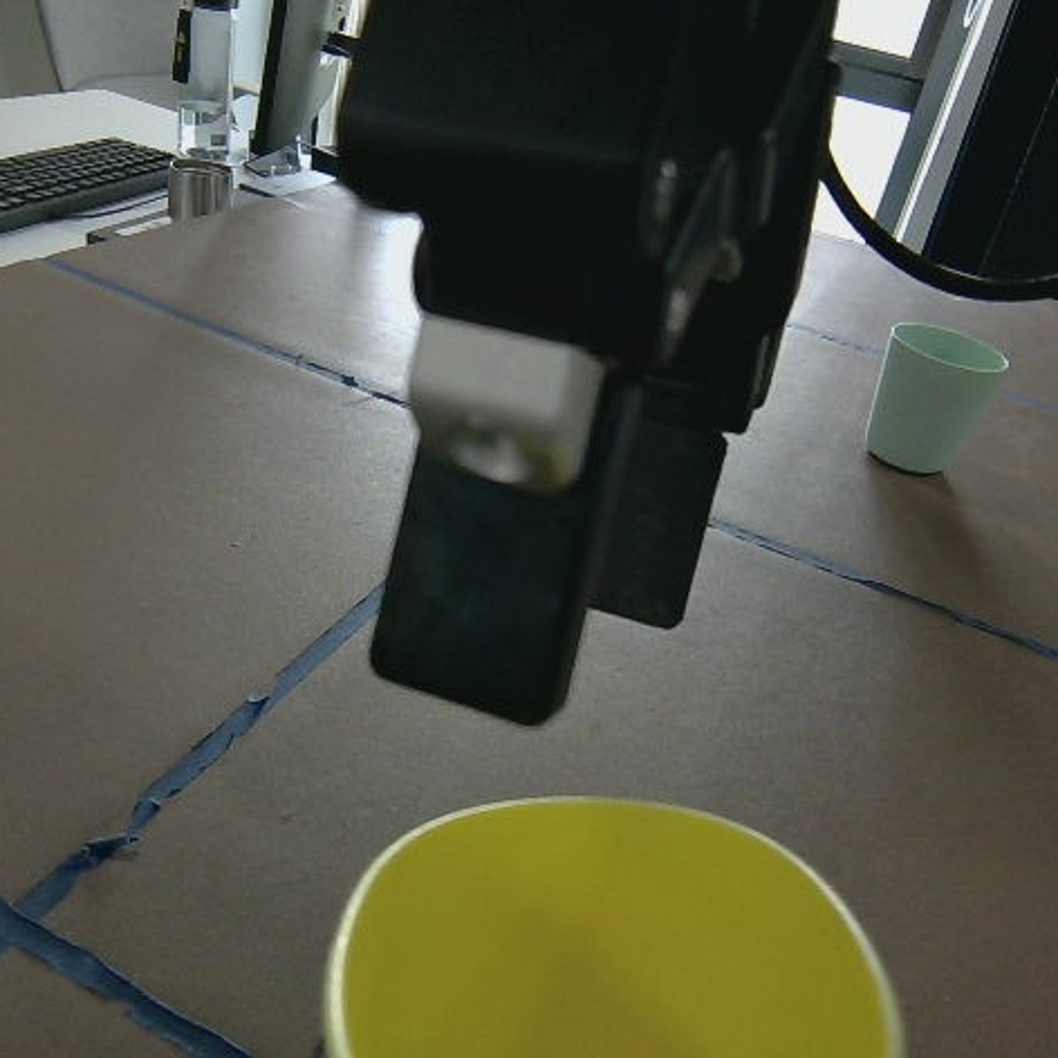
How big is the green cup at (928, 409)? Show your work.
Physical span: about 10.1 cm
Edge pixels: (908, 471), (955, 333)
Span in pixels = sqrt((955 - 908)^2 + (471 - 333)^2) = 146 px
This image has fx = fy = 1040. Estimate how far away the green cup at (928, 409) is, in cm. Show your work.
Depth = focal length * physical span / span in pixels = 1040 * 10.1 / 146 = 71.9 cm
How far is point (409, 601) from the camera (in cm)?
14.2
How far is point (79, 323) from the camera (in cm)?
67.5
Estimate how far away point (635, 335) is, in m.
0.11
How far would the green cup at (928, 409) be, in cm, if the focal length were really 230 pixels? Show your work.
Depth = focal length * physical span / span in pixels = 230 * 10.1 / 146 = 15.9 cm
